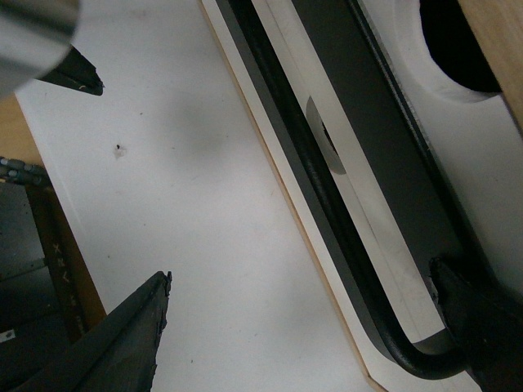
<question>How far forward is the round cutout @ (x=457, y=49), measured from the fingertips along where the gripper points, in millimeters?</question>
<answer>10mm</answer>
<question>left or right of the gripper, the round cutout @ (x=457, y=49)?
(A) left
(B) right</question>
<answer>B</answer>
